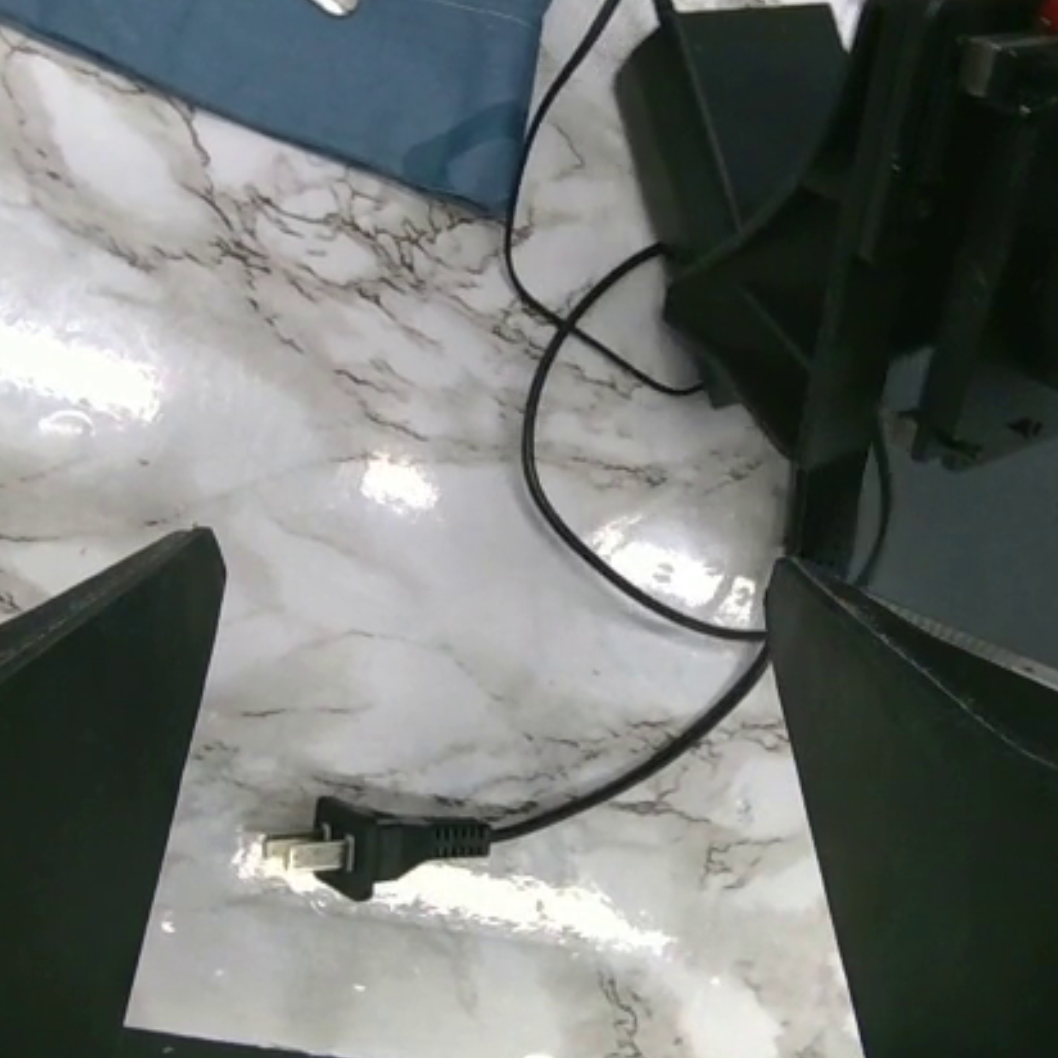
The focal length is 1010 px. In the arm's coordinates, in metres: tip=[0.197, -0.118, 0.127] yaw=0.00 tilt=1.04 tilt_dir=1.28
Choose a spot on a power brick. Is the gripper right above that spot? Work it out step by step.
Power brick: pixel (710, 119)
Going straight down, the gripper lands at: (300, 580)
Error right in the image ≈ 0.099 m
Error up in the image ≈ 0.123 m
Image right, in the arm's axes = (cos(yaw), sin(yaw)) = (cos(0.00), sin(0.00)) = (1.000, 0.000)
Image up, in the arm's axes = (-sin(yaw), cos(yaw)) = (0.000, 1.000)
Move = error right × image right + error up × image up = 0.099 × (1.000, 0.000) + 0.123 × (0.000, 1.000) = (0.099, 0.123) m
Target = tip + move = (0.197, -0.118) + (0.099, 0.123) = (0.296, 0.005) m
Distance to move = √(0.099² + 0.123²) = 0.158 m
Lined up (within 0.02 m)? 0.158 ≥ 0.02, so no
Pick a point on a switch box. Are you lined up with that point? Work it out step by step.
Switch box: pixel (1033, 568)
Going straight down, the gripper lands at: (300, 580)
Error right in the image ≈ 0.233 m
Error up in the image ≈ 0.002 m
Image right, in the arm's axes = (cos(yaw), sin(yaw)) = (cos(0.00), sin(0.00)) = (1.000, 0.000)
Image up, in the arm's axes = (-sin(yaw), cos(yaw)) = (0.000, 1.000)
Move = error right × image right + error up × image up = 0.233 × (1.000, 0.000) + 0.002 × (0.000, 1.000) = (0.233, 0.002) m
Target = tip + move = (0.197, -0.118) + (0.233, 0.002) = (0.430, -0.116) m
Distance to move = √(0.233² + 0.002²) = 0.233 m
Lined up (within 0.02 m)? 0.233 ≥ 0.02, so no
